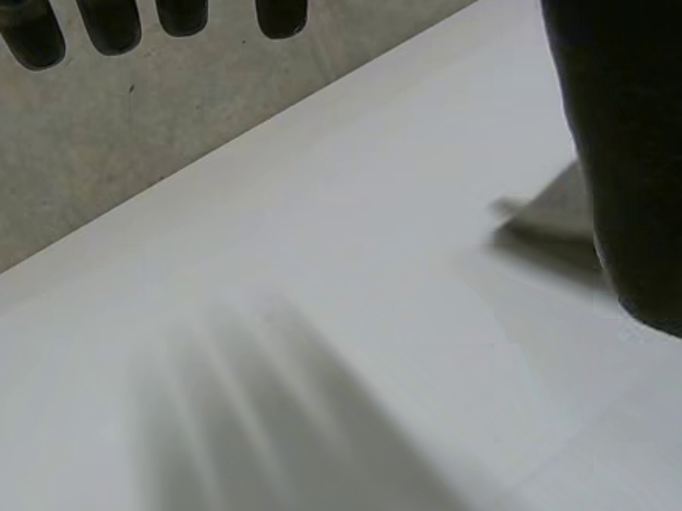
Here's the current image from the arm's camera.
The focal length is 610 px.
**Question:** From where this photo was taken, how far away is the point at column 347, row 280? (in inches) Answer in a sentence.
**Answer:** The range from the camera to the point at column 347, row 280 is 14.2 in.

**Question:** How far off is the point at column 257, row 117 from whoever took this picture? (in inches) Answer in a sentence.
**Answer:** In camera coordinates, the point at column 257, row 117 has a depth of 26.5 in.

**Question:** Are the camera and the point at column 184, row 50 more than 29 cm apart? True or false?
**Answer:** true

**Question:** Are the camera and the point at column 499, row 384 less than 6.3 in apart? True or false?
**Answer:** false

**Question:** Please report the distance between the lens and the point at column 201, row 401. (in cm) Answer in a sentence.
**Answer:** The distance between the lens and the point at column 201, row 401 is 31.7 cm.

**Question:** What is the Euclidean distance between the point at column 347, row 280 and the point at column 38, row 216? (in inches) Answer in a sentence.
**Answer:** The straight-line distance between the point at column 347, row 280 and the point at column 38, row 216 is 15.9 in.

